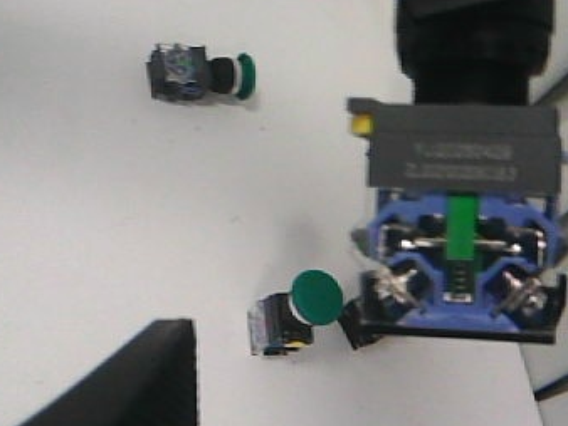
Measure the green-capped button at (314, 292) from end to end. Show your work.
Actual span ≈ 3.8 cm
Opposite edges: (304, 272), (329, 323)
Span in pixels = √((329 - 304)² + (323 - 272)²) = 57 px
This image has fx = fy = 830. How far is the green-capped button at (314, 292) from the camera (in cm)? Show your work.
Distance from the camera = focal length · actual span / span in pixels = 830 · 3.8 / 57 = 55.3 cm
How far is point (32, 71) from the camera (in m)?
0.587
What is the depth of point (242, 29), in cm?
73.0
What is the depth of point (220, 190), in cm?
63.6
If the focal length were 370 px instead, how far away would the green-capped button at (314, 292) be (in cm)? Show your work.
Distance from the camera = focal length · actual span / span in pixels = 370 · 3.8 / 57 = 24.7 cm
